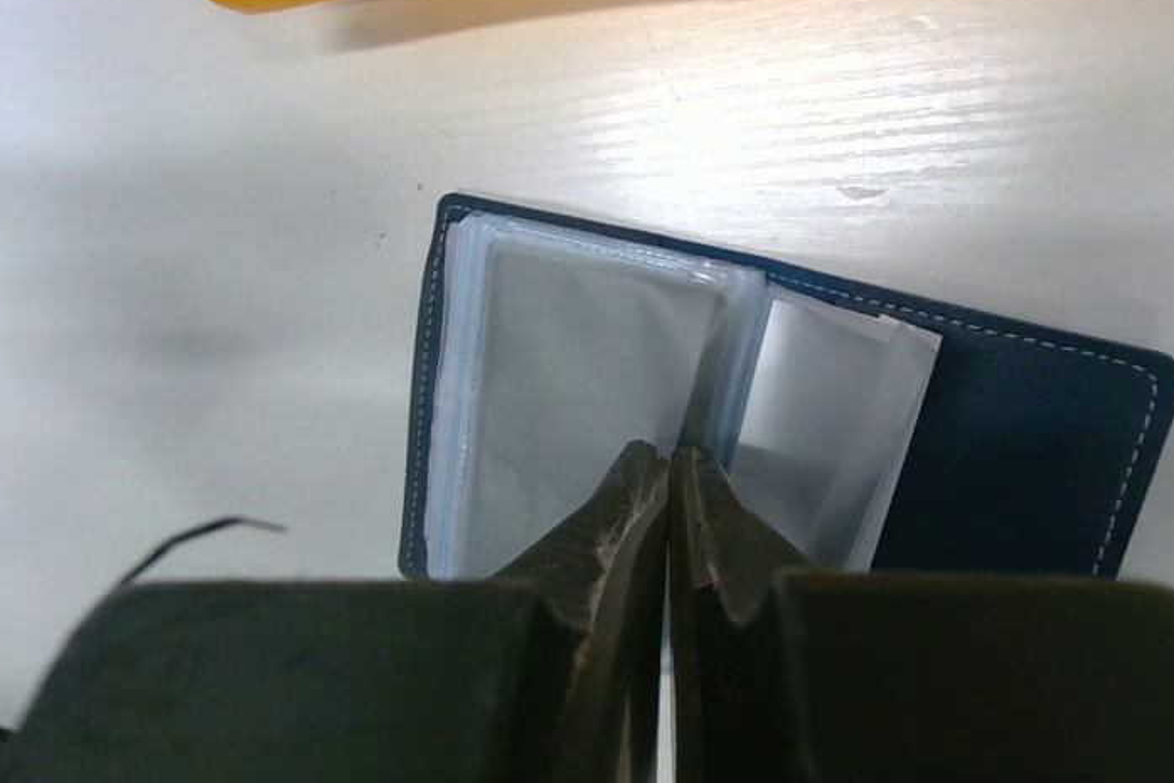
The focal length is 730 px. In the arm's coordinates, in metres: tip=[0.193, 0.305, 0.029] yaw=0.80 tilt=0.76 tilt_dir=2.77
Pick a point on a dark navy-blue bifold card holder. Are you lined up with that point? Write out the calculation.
Dark navy-blue bifold card holder: at (1051, 403)
Where the gripper would land if lowered vertically: (669, 464)
Gap right in the picture ≈ 0.072 m
Gap up in the picture ≈ 0.015 m
Picture right, in the arm's axes = (cos(yaw), sin(yaw)) = (cos(0.80), sin(0.80)) = (0.697, 0.717)
Picture up, in the arm's axes = (-sin(yaw), cos(yaw)) = (-0.717, 0.697)
Move = gap right · picture right + gap up · picture up = 0.072 · (0.697, 0.717) + 0.015 · (-0.717, 0.697) = (0.039, 0.062) m
New position = tip + move = (0.193, 0.305) + (0.039, 0.062) = (0.232, 0.367) m
Length of the move = √(0.039² + 0.062²) = 0.073 m
Lined up (within 0.02 m)? 0.073 ≥ 0.02, so no
